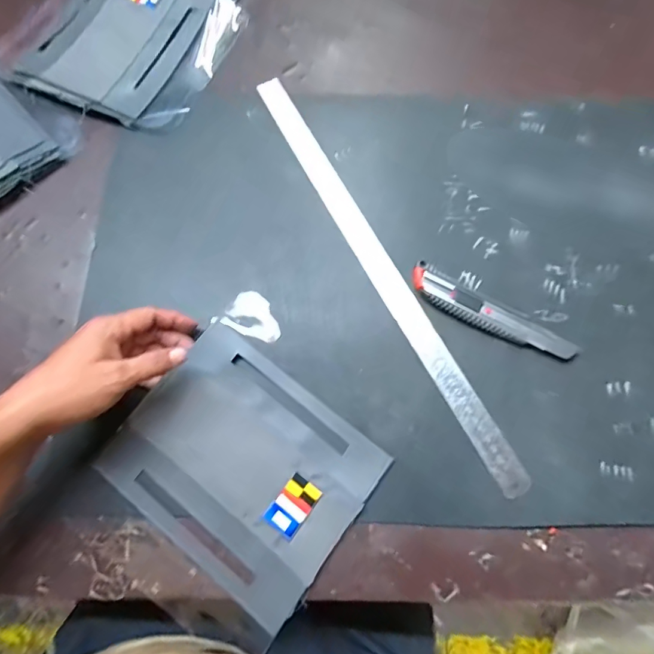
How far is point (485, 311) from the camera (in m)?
0.431
